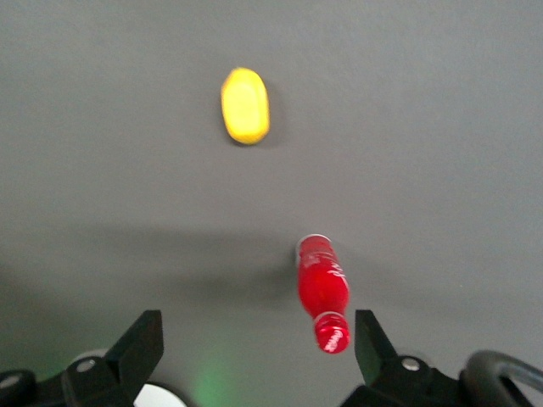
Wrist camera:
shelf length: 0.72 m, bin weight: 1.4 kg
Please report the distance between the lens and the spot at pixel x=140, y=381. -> 119 mm.
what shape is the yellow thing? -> it's a rounded oblong, a bit like a capsule.
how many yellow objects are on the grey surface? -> just one
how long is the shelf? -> 0.72 m
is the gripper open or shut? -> open
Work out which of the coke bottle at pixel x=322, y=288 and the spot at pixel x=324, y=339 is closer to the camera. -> The spot at pixel x=324, y=339.
